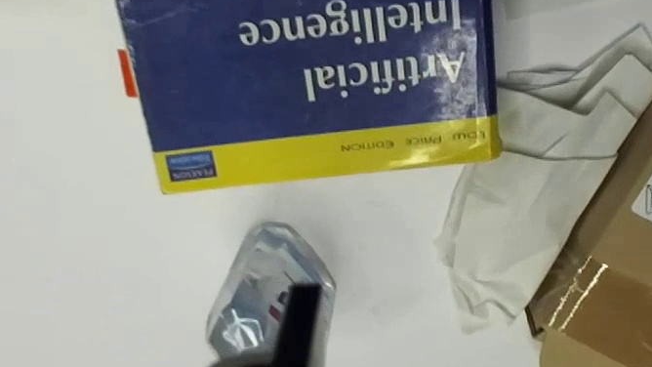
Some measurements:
Out of point [634, 118] and point [298, 317], closest to the camera is point [298, 317].
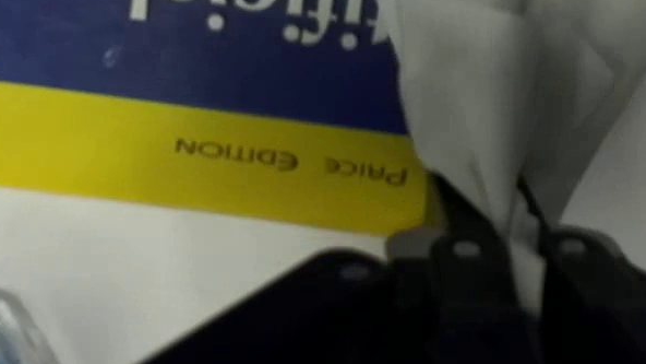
Out of point [308, 38] and point [96, 319], closest to the camera is point [308, 38].
